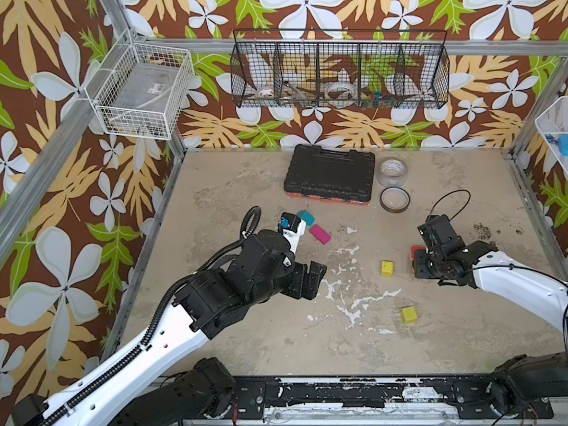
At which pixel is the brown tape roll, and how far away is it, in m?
(389, 210), 1.070 m
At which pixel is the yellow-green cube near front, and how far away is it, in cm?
(409, 315), 85.0 cm
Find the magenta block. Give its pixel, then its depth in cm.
(322, 236), 101.0 cm
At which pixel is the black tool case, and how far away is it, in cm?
(313, 171), 111.0 cm
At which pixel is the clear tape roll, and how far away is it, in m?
(392, 171), 1.165 m
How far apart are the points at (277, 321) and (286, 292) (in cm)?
26.9
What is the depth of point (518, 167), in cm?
125.0
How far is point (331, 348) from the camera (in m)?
0.828
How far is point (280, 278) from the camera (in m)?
0.603
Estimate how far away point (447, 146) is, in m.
1.263
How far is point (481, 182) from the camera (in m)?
1.147
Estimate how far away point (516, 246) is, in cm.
99.8
